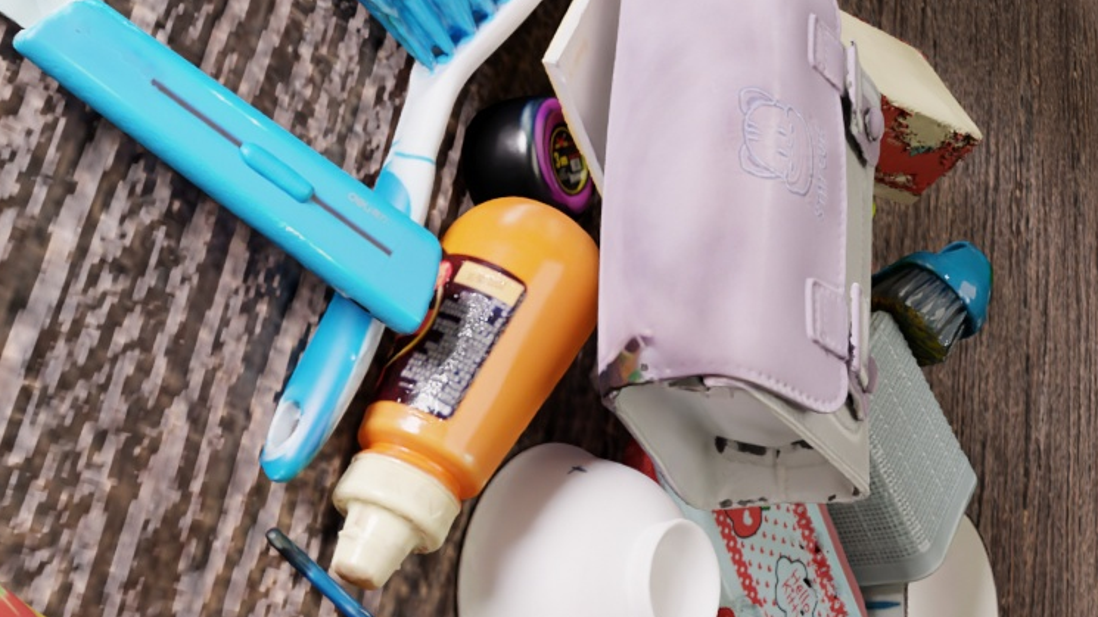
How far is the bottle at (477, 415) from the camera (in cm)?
48.4
